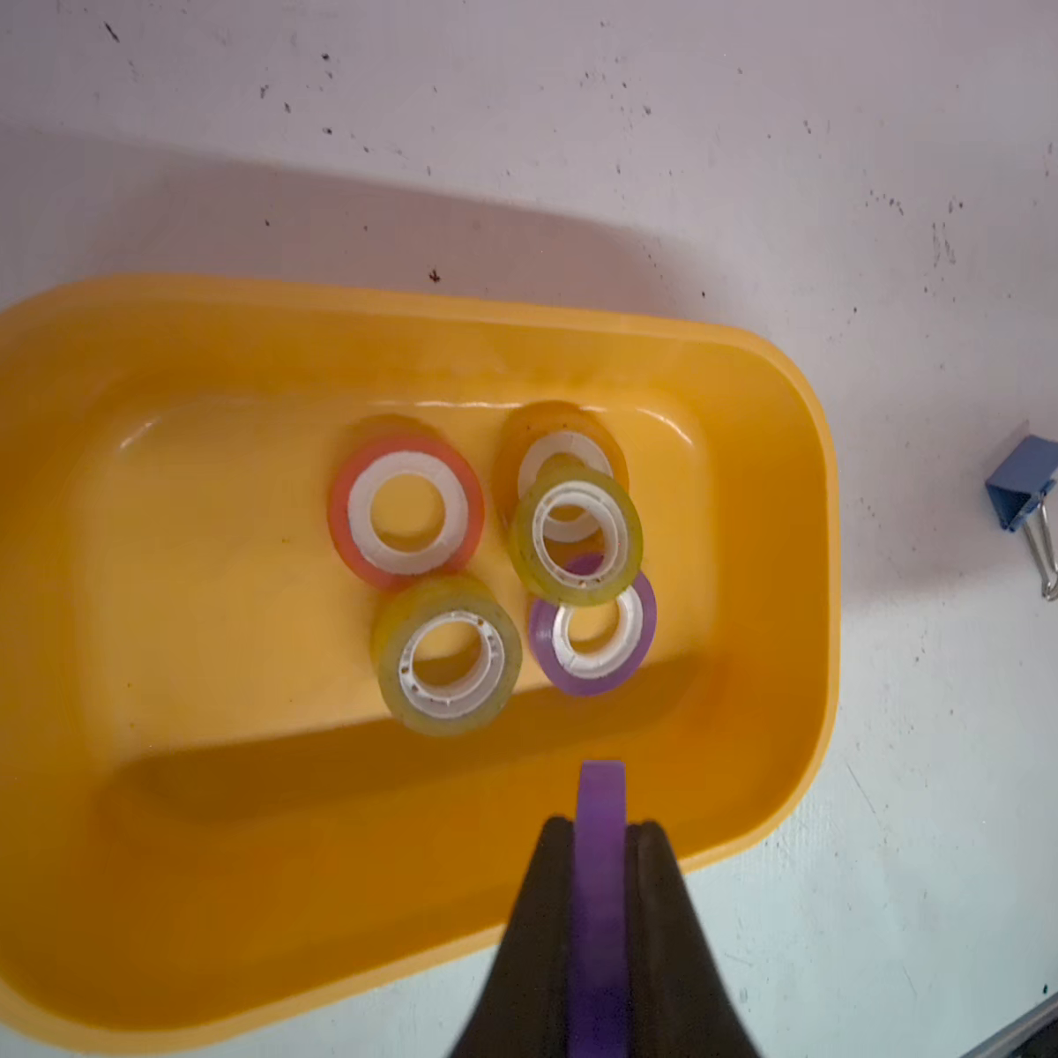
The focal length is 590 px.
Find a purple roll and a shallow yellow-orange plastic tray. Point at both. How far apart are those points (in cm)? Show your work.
Purple roll: at (584, 674), depth ≈ 23.6 cm
Shallow yellow-orange plastic tray: at (201, 850), depth ≈ 18.3 cm
Gap across the image ≈ 12.4 cm
Depth gap = 23.6 - 18.3 = 5.3 cm
Straight-line distance = √(gap across the image² + depth gap²) = √(12.4² + 5.3²) = 13.5 cm
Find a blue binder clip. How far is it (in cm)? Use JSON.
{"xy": [1018, 487], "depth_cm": 33.9}
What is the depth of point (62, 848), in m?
0.15
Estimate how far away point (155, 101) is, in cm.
17.7
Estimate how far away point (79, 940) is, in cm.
14.1
